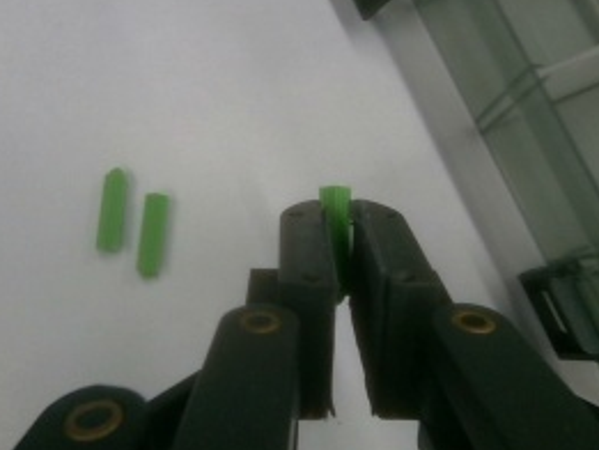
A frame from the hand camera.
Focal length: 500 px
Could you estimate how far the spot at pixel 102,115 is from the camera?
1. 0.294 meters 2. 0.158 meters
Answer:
2
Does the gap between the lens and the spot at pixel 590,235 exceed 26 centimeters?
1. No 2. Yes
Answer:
1
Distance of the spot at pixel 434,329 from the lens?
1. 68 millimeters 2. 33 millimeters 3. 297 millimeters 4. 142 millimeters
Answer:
1
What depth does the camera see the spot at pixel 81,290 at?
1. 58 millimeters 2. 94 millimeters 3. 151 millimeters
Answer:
3
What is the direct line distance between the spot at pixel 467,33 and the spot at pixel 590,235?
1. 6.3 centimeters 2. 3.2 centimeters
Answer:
1
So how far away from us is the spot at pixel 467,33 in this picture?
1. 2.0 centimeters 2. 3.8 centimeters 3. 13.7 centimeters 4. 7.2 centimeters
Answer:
3
